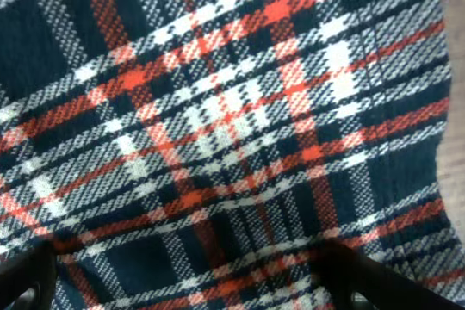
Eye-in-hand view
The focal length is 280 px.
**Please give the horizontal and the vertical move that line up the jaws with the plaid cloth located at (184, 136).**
Left: 0.4 cm / up: 4.3 cm

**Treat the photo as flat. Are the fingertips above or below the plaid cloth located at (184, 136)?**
Below

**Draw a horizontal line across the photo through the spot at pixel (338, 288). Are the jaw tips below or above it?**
Above

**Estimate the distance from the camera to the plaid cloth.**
7.9 cm

